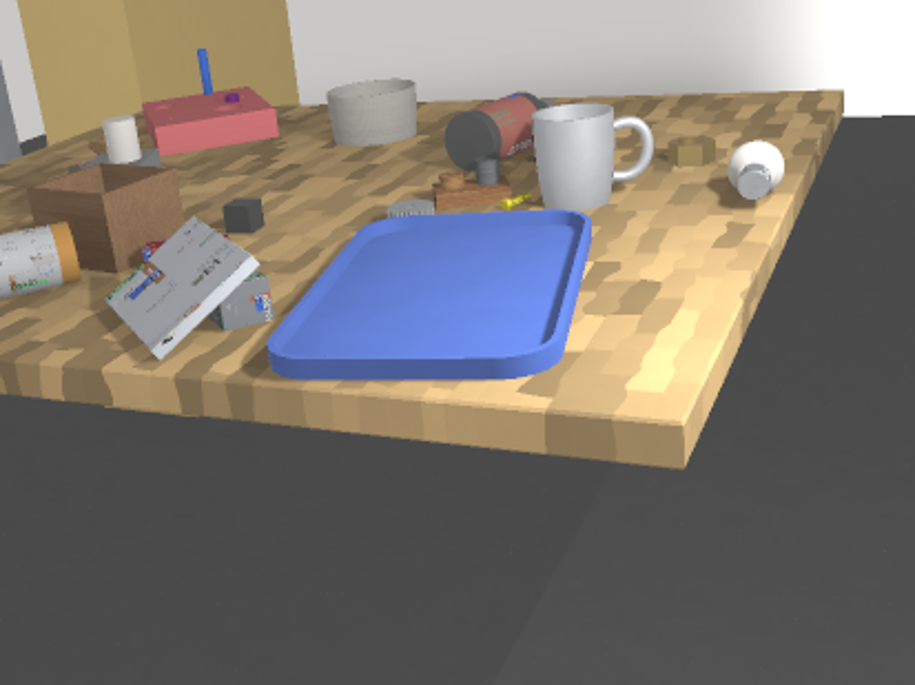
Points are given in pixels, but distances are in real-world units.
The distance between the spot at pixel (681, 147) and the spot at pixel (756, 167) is 16.5 cm.
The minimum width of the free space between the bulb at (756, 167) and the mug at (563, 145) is 6.5 cm.
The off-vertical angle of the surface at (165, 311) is 59 deg.
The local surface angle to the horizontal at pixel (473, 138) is 90 deg.
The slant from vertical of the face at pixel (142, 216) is 0 deg.
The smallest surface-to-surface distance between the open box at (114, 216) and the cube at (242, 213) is 3.8 cm.
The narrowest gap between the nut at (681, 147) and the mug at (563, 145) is 9.3 cm.
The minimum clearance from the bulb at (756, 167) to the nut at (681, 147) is 9.1 cm.
